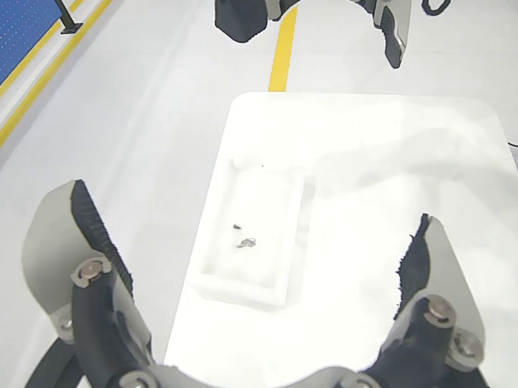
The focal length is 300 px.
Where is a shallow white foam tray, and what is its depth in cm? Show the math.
Pixel: (258, 202)
Endpoints: (235, 303), (257, 167)
Span in pixels = √((257 - 235)² + (303 - 167)²) = 138 px
Actual span ≈ 26.1 cm
Depth = focal length · actual span / span in pixels = 300 · 26.1 / 138 = 56.7 cm
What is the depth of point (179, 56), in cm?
199.2
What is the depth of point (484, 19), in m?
1.846
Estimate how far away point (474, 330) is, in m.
0.084
